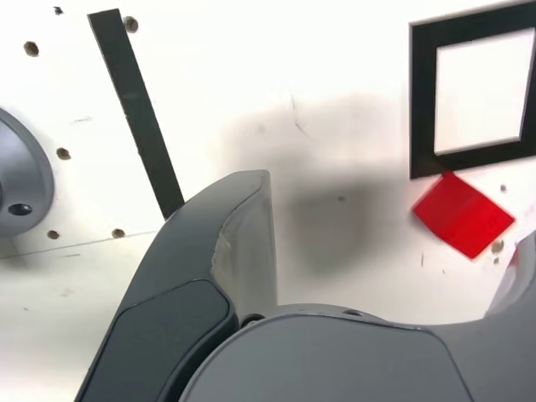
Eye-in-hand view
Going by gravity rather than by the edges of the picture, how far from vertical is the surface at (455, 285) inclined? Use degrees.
90
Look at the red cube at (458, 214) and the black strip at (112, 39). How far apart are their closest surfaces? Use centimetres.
17.6
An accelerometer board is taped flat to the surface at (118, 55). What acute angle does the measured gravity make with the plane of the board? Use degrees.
90
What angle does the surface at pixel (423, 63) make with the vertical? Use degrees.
89
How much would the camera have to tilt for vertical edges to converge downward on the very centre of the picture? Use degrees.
25
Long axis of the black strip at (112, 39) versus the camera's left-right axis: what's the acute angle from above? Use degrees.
78
